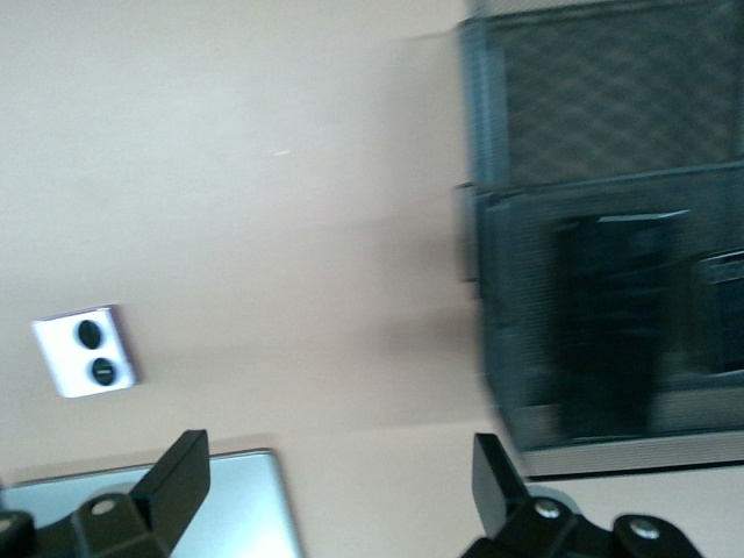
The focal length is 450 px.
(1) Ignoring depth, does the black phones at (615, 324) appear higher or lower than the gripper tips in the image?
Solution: higher
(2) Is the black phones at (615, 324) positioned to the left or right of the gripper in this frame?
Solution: right
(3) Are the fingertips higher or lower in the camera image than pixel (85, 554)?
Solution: higher
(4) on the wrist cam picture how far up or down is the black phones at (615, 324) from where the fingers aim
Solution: up by 0.6 inches
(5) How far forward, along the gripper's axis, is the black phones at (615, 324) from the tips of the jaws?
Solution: 5.4 inches
